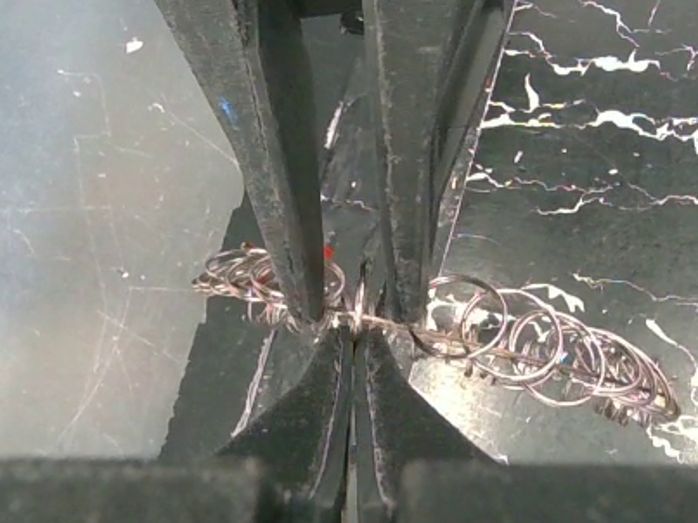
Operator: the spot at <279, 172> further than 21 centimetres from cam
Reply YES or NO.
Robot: NO
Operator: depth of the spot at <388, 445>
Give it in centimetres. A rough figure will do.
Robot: 8 centimetres
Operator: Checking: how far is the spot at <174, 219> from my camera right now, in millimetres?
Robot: 484 millimetres
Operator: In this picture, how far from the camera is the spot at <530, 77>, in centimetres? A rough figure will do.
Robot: 40 centimetres
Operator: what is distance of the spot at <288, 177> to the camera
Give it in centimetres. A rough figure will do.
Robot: 13 centimetres
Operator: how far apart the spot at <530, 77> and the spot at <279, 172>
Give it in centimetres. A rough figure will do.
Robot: 32 centimetres
